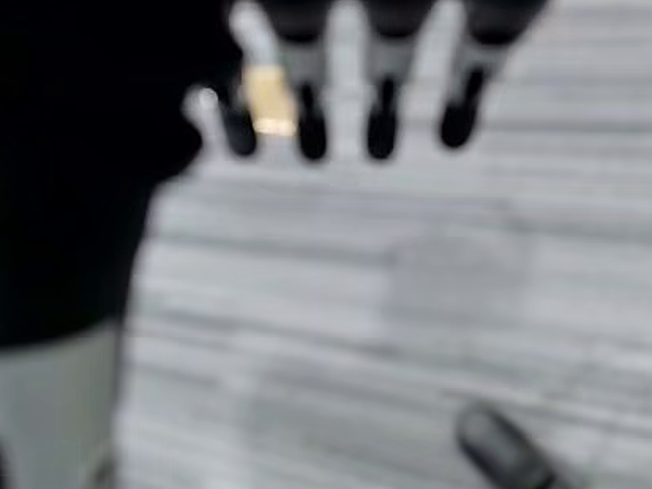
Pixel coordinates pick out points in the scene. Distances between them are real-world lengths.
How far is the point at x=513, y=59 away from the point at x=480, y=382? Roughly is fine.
17 inches
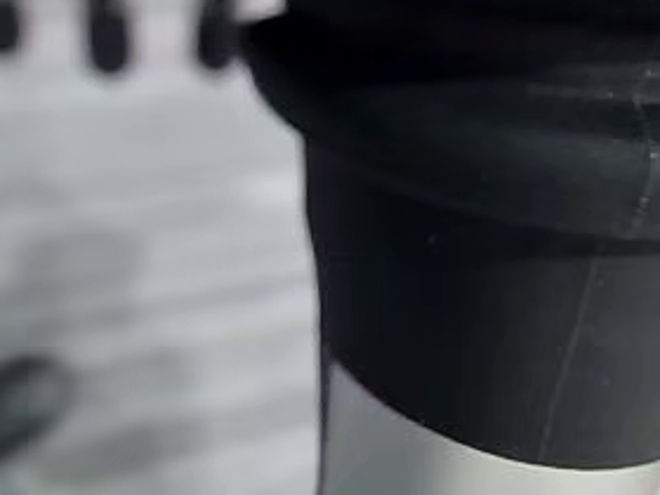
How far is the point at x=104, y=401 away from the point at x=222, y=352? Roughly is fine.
5 inches
